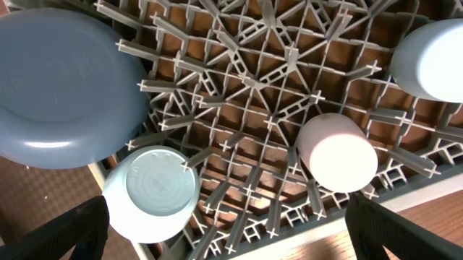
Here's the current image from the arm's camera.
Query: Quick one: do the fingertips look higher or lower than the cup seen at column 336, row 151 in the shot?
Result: Lower.
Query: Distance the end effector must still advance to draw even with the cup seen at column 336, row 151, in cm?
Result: 11.0 cm.
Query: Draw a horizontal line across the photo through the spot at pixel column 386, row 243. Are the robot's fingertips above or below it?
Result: Above.
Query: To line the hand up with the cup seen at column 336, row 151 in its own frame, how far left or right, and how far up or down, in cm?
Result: 9.5 cm right, 3.3 cm down.
